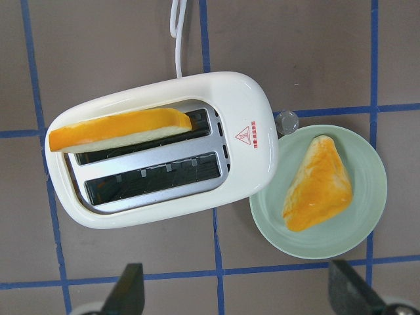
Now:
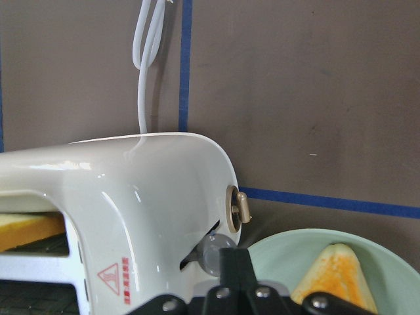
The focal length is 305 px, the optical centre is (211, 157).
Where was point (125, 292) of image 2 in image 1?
[254, 141]
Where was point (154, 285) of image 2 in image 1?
[269, 134]
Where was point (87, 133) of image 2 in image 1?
hidden
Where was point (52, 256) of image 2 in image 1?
[198, 137]
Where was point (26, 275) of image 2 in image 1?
[179, 155]
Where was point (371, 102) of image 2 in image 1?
[325, 47]
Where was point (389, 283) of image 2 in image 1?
[349, 153]
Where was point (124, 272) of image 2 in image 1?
[253, 130]
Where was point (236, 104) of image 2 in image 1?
[244, 57]
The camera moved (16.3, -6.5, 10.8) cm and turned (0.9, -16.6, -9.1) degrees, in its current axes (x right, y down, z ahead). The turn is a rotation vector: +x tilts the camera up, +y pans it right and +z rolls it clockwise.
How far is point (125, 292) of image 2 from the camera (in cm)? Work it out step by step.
Same point in image 1: (254, 141)
Lens distortion: small
Without the rotation = (254, 141) rotated by (-0.9, 16.6, 9.1) degrees = (352, 160)
Shift in x = 352 − 125 = 227 px
Pixels from centre = 352 − 211 = 141 px
Depth = (focal length × move right − pixels from centre × move ahead) / shift = (305 × 16.3 − 141 × 10.8) / 227 = (4971.5 − 1522.8) / 227 = 3448.7 / 227 = 15.2 cm
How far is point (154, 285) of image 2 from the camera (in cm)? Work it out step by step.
Same point in image 1: (269, 134)
Lens distortion: small
Without the rotation = (269, 134) rotated by (-0.9, 16.6, 9.1) degrees = (371, 155)
Shift in x = 371 − 154 = 217 px
Pixels from centre = 371 − 211 = 160 px
Depth = (focal length × move right − pixels from centre × move ahead) / shift = (305 × 16.3 − 160 × 10.8) / 217 = (4971.5 − 1728) / 217 = 3243.5 / 217 = 14.9 cm
